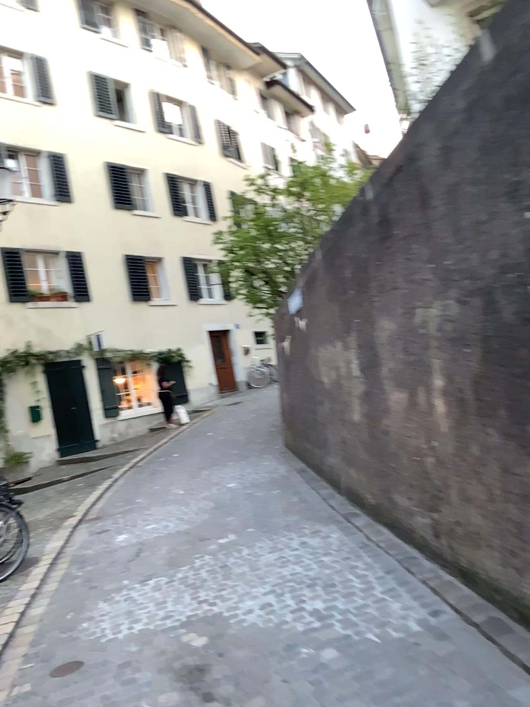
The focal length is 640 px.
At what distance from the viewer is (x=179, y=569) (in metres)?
4.90

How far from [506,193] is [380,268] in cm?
183

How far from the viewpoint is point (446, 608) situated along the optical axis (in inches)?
130

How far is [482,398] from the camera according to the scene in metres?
3.18

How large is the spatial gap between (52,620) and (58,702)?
50.4 inches

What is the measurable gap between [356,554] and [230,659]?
1506 millimetres

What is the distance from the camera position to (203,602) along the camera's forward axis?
4086 millimetres

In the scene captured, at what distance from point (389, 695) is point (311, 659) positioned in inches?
20.7

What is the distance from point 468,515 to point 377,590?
75cm

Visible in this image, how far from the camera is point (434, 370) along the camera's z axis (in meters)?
3.75

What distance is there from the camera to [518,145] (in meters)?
2.66

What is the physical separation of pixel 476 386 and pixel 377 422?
166 centimetres

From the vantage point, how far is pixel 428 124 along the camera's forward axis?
3613 mm

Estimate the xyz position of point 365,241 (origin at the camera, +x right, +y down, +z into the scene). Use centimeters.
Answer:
(78, -87, 495)

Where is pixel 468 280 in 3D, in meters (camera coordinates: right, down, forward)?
(1.03, -0.37, 3.24)

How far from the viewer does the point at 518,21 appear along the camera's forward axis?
2587 millimetres

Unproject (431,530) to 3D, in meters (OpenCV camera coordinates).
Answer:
(1.03, 1.09, 3.94)

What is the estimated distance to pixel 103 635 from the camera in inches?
153
